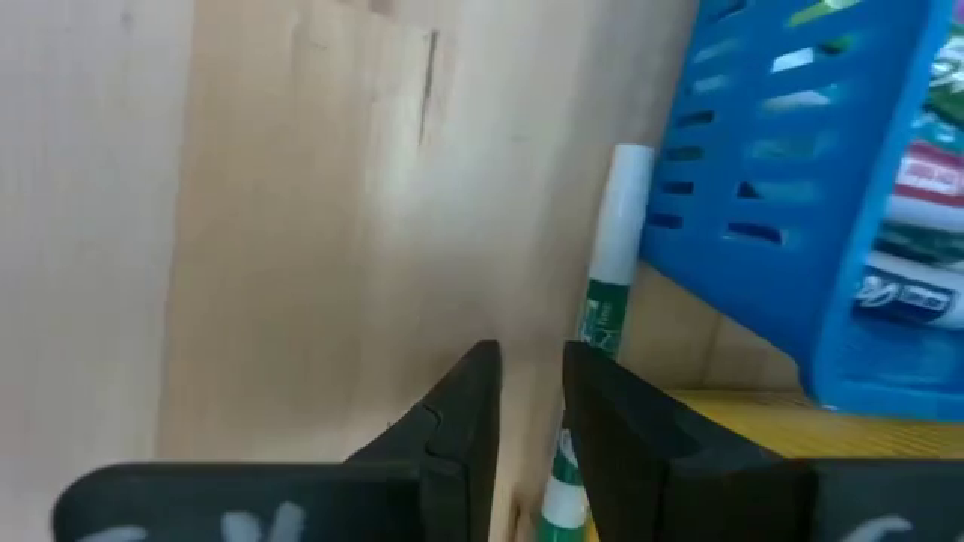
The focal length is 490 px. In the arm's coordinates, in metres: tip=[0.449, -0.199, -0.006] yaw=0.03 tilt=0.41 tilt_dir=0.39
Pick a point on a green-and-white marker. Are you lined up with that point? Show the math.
Green-and-white marker: pixel (601, 325)
Where the gripper would land: (525, 352)
Gap right in the image: about 0.015 m
Gap up in the image: about 0.007 m
Image right, in the arm's axes = (cos(yaw), sin(yaw)) = (cos(0.03), sin(0.03)) = (1.000, 0.030)
Image up, in the arm's axes = (-sin(yaw), cos(yaw)) = (-0.030, 1.000)
Move = gap right * image right + gap up * image up = 0.015 * (1.000, 0.030) + 0.007 * (-0.030, 1.000) = (0.015, 0.007) m
New position = tip + move = (0.449, -0.199) + (0.015, 0.007) = (0.464, -0.192) m
Length of the move = sqrt(0.015^2 + 0.007^2) = 0.017 m
Lined up (within 0.02 m)? 0.017 < 0.02, so yes
